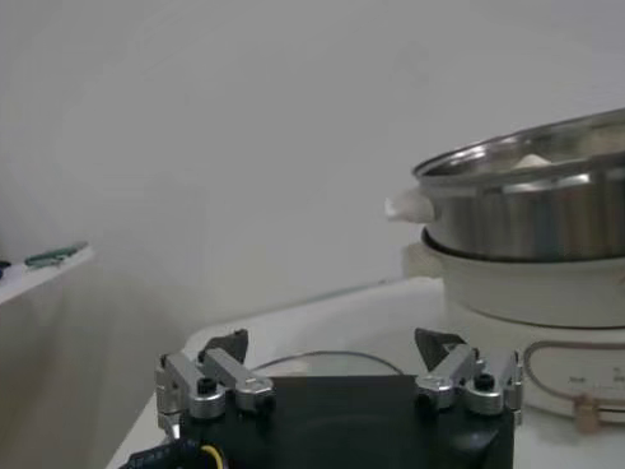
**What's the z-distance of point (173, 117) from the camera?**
The depth is 28.2 inches.

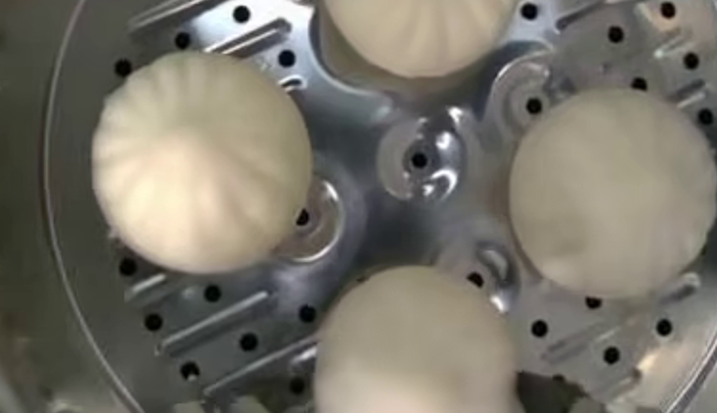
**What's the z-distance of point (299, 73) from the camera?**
The depth is 9.9 inches.

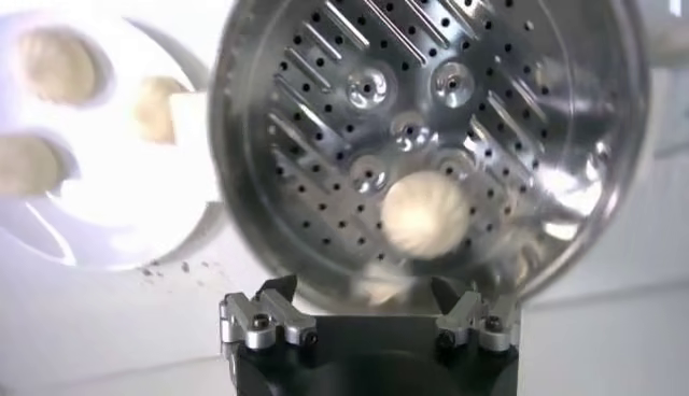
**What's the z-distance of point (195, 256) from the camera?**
The depth is 19.4 inches.

